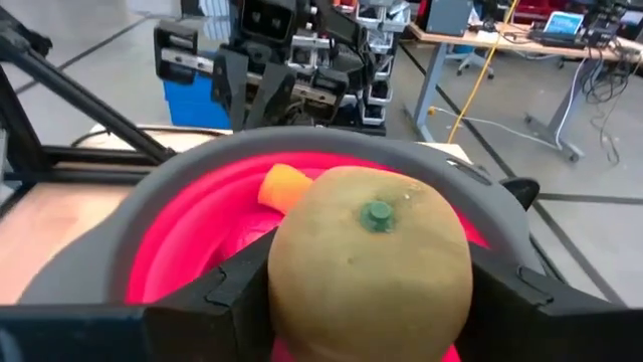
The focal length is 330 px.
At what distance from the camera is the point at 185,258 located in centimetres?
16.6

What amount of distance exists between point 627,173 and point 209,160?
3218mm

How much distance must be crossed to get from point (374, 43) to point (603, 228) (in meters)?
1.724

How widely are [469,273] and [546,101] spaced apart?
13.396ft

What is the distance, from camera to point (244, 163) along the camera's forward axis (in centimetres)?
20.5

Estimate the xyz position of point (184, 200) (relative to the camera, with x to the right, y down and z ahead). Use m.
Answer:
(-0.074, 0.009, 0.173)

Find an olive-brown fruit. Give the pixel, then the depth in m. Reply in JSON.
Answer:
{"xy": [369, 263], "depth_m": 0.069}

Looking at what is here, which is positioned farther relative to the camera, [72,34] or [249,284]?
[72,34]

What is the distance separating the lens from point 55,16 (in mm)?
3604

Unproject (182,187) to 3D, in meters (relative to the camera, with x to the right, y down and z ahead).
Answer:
(-0.076, 0.002, 0.175)

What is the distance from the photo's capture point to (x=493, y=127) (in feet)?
9.128

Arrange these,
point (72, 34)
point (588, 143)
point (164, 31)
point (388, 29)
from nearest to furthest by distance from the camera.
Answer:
1. point (164, 31)
2. point (388, 29)
3. point (588, 143)
4. point (72, 34)

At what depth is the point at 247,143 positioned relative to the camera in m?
0.205

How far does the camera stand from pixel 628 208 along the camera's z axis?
6.741 feet

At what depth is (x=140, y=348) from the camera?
1.41 inches

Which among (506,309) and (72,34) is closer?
(506,309)

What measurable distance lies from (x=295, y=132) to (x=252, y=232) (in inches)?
2.84

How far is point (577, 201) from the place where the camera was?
2.066 m
